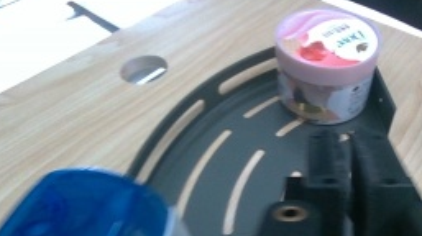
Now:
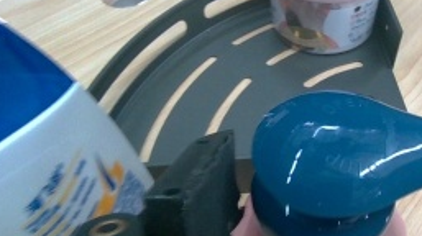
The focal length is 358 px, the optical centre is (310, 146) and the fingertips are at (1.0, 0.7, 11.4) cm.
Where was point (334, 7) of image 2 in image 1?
[336, 89]
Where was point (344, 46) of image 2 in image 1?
[344, 118]
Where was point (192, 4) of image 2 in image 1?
[209, 85]
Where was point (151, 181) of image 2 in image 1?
out of view
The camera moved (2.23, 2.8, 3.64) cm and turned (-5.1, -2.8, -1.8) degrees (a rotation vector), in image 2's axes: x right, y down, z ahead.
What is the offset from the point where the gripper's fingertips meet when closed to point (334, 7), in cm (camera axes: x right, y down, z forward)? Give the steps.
Same point in image 1: (336, 89)
Lens distortion: small
With the camera's turn undone = (336, 89) rotated by (5.1, 2.8, 1.8) degrees = (357, 57)
Disparity in y = 57 − 7 = 50 px
Pixels from centre = 57 − 146 = -89 px
Depth = (focal length × move down − pixels from centre × move ahead) ÷ disparity = (358 × 2.8 − (-89) × 3.64) ÷ 50 = (1002.4 − (-323.96)) ÷ 50 = 1326.36 ÷ 50 = 26.5 cm
Right of the camera = (x − centre x) × depth ÷ focal length = (334 − 310) × 26.5 ÷ 358 = 1.8 cm
Down from the camera = (y − centre y) × depth ÷ focal length = (7 − 146) × 26.5 ÷ 358 = -10.3 cm
From the fingertips = (right, down, depth) − fingertips = (1.8, -10.3, 26.5) − (1.0, 0.7, 11.4) = (0.8, -11.0, 15.1) cm
Would closing now pinch that exact spot? no
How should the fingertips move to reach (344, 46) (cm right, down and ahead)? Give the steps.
Same point in image 1: (344, 118)
Lens distortion: small
With the camera's turn undone = (344, 118) rotated by (5.1, 2.8, 1.8) degrees = (364, 87)
Disparity in y = 87 − 46 = 41 px
Pixels from centre = 87 − 146 = -59 px
Depth = (focal length × move down − pixels from centre × move ahead) ÷ disparity = (358 × 2.8 − (-59) × 3.64) ÷ 41 = (1002.4 − (-214.76)) ÷ 41 = 1217.16 ÷ 41 = 29.7 cm
Right of the camera = (x − centre x) × depth ÷ focal length = (344 − 310) × 29.7 ÷ 358 = 2.8 cm
Down from the camera = (y − centre y) × depth ÷ focal length = (46 − 146) × 29.7 ÷ 358 = -8.3 cm
From the fingertips = (right, down, depth) − fingertips = (2.8, -8.3, 29.7) − (1.0, 0.7, 11.4) = (1.8, -9.0, 18.3) cm
Would closing now pinch that exact spot? no
